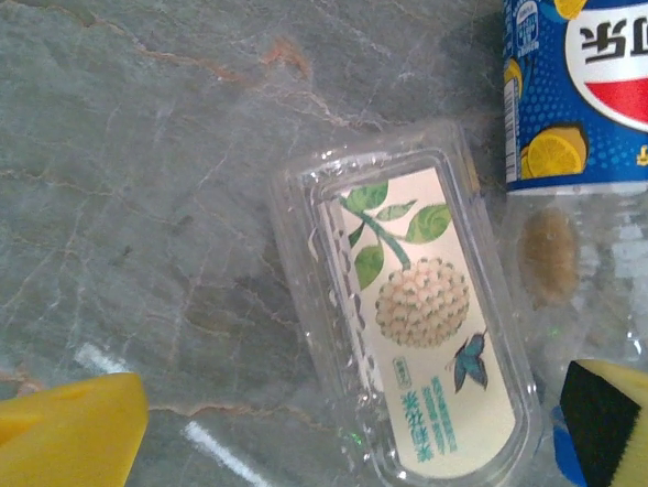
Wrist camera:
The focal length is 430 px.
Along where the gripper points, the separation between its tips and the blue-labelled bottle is 8.7cm.
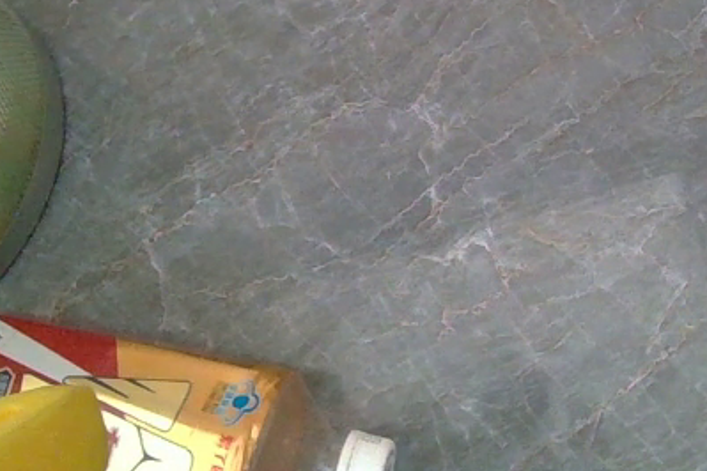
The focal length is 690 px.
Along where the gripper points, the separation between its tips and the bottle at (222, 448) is 10.2cm.
